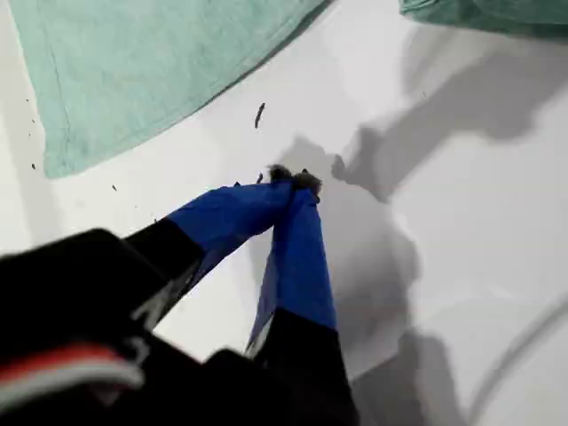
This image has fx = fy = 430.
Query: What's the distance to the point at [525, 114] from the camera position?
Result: around 5.6 inches
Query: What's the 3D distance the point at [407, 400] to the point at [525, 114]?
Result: around 4.6 inches
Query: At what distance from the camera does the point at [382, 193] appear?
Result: around 6.6 inches
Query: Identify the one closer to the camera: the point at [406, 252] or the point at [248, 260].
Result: the point at [406, 252]
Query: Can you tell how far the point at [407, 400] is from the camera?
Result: around 7.0 inches
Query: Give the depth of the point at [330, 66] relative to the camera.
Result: around 6.5 inches
